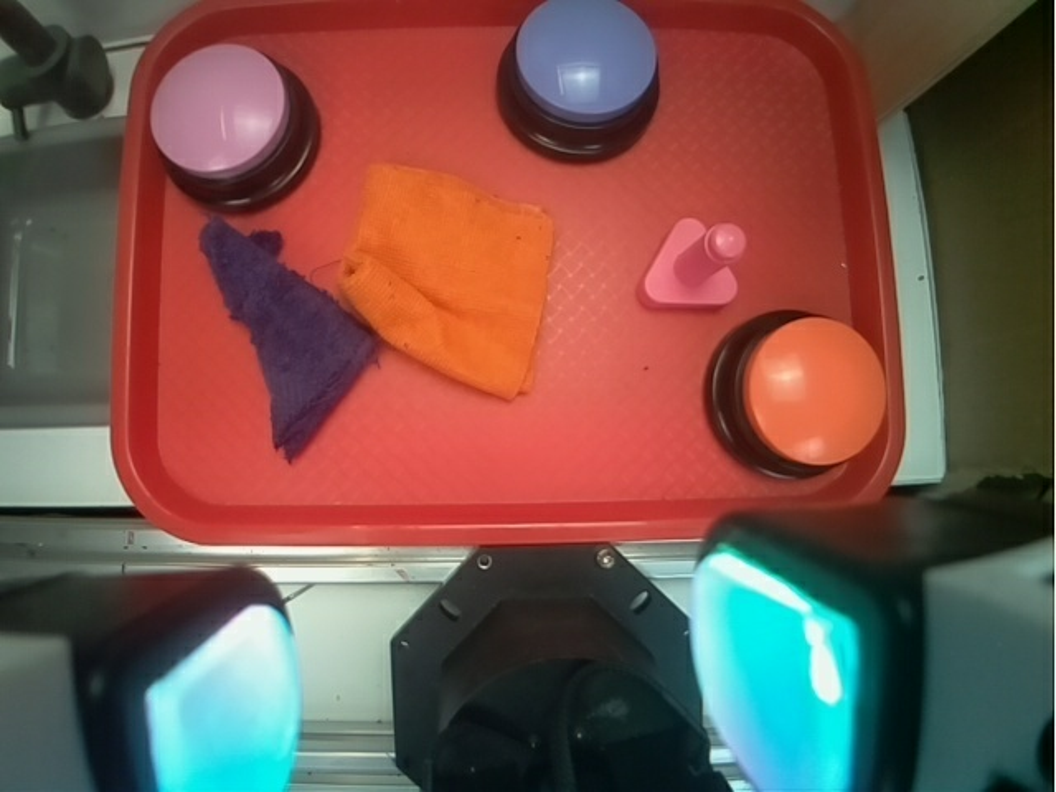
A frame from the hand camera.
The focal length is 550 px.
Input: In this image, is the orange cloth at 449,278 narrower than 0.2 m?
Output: Yes.
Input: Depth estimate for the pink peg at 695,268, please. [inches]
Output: 10.4 in.
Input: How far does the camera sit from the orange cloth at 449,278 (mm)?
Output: 272 mm.
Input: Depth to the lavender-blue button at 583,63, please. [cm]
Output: 26.3 cm.
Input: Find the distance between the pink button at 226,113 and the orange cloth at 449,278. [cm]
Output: 13.9 cm.
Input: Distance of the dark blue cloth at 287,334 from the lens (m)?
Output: 0.281 m.
